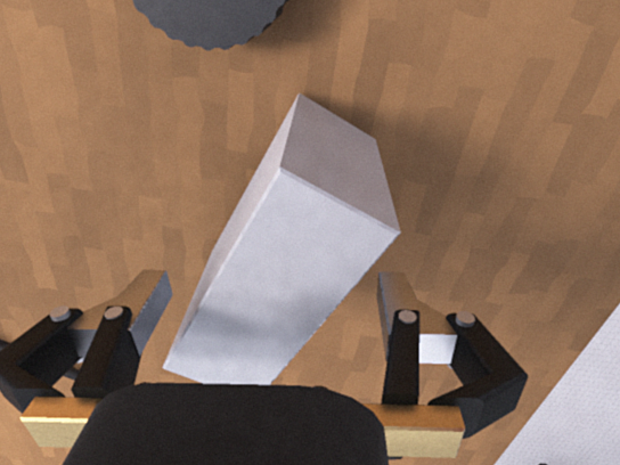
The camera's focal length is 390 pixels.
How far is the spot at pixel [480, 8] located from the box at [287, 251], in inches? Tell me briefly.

Just about 4.2 inches.

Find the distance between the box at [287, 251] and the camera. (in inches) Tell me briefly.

Close to 4.1 inches.

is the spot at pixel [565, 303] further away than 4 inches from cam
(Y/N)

Y.

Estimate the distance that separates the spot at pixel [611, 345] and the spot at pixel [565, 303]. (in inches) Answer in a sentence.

I get 66.4 inches.

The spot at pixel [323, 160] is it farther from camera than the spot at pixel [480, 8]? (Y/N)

N.

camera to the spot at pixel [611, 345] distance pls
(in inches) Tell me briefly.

Approximately 58.5 inches.

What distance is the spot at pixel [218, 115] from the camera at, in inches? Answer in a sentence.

That's 6.2 inches.

